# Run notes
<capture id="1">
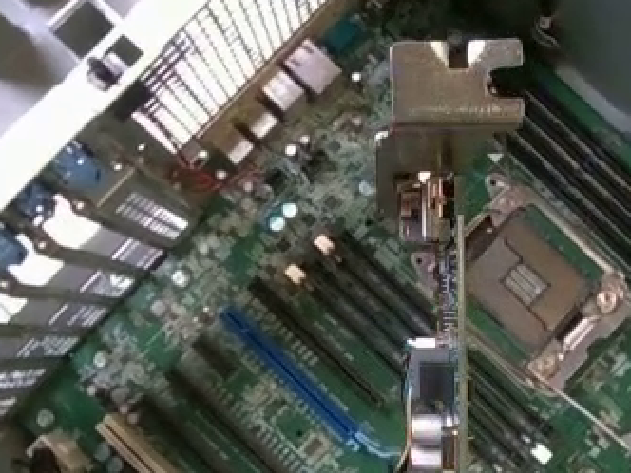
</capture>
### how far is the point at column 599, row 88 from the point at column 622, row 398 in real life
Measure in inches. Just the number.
6.2

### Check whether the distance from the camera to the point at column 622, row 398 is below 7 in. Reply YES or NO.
NO

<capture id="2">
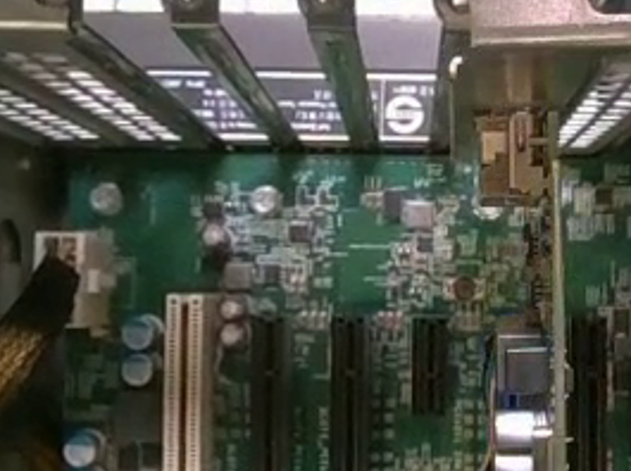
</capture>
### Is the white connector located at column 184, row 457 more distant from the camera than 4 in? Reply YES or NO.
YES

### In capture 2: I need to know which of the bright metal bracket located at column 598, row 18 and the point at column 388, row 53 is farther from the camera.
point at column 388, row 53

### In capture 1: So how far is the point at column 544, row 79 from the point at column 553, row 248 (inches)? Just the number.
3.5

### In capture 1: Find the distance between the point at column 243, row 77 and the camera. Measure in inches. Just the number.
14.2

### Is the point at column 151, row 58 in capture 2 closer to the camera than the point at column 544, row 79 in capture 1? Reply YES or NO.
YES

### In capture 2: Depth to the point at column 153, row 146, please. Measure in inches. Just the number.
9.8

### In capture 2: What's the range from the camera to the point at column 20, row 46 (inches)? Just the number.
6.1

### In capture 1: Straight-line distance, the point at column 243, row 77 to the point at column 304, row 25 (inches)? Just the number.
1.6

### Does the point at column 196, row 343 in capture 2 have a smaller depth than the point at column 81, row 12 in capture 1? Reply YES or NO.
YES

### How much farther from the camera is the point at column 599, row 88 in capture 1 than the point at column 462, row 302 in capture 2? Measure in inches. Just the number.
5.1

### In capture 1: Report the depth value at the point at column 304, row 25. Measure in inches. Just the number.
14.5

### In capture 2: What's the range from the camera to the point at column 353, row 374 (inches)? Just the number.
9.3

